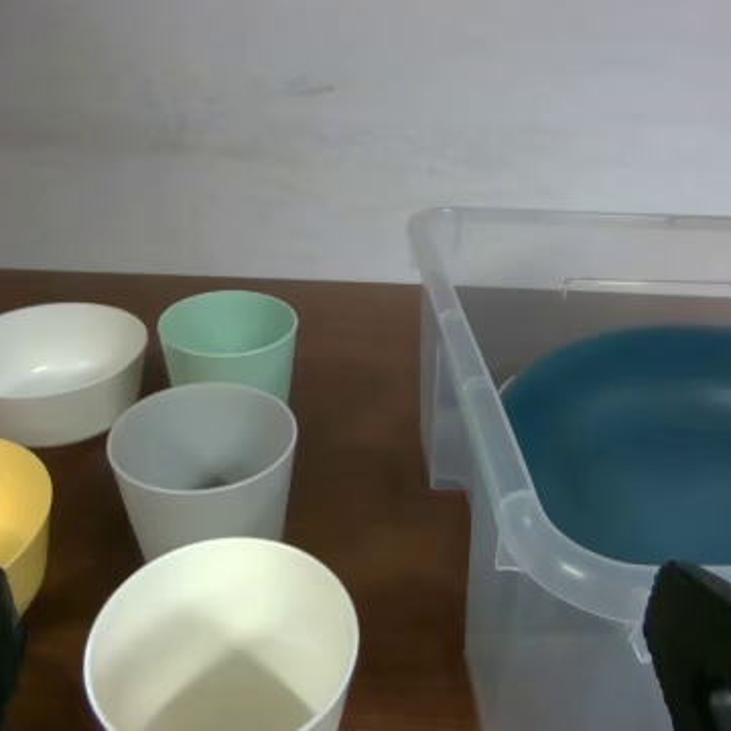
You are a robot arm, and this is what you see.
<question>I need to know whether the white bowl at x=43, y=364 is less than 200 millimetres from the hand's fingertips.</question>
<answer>No.</answer>
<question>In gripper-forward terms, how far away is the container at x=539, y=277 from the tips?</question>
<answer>307 millimetres.</answer>
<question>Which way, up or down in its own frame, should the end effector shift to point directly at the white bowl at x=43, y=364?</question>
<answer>Down.</answer>
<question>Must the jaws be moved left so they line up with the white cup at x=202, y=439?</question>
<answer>Yes.</answer>
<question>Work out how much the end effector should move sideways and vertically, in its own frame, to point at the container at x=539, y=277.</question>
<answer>117 millimetres right, 53 millimetres down.</answer>
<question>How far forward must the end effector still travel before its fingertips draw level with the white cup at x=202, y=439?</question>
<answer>194 millimetres.</answer>
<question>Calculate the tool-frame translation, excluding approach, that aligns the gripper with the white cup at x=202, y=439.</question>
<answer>66 millimetres left, 96 millimetres down.</answer>
